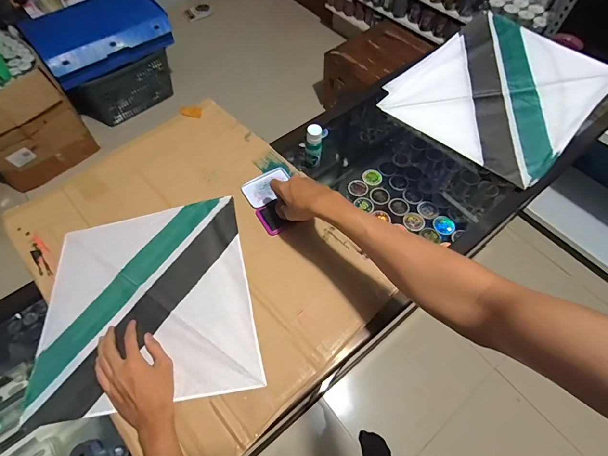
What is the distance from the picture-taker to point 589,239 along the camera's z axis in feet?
5.767

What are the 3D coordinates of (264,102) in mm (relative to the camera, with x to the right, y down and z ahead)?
(-273, -853, 2289)

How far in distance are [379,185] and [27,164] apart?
1.771 m

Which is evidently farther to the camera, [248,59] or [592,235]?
[248,59]

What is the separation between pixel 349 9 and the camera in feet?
7.241

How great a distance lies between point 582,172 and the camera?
1901 millimetres

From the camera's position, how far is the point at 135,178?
27.76 inches

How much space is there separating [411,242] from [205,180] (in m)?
0.451

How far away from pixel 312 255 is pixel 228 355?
8.60 inches

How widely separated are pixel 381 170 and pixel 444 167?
19.3 centimetres

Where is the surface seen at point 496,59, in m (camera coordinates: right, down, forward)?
(0.442, -0.390, 0.804)

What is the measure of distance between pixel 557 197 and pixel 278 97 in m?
1.683

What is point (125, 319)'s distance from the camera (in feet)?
1.803

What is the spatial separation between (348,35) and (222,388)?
259.3 cm

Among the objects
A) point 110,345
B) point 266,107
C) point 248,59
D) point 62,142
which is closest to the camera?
point 110,345

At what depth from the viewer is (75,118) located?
5.683ft

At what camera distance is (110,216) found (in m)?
0.657

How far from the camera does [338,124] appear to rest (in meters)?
1.107

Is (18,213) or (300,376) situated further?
(18,213)

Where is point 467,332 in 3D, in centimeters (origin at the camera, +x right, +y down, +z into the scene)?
(18.3, 11.8, 39.9)

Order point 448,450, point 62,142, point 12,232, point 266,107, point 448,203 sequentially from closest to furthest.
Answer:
1. point 12,232
2. point 448,203
3. point 448,450
4. point 62,142
5. point 266,107

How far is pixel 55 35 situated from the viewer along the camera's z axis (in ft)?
5.255

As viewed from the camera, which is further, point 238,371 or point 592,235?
point 592,235
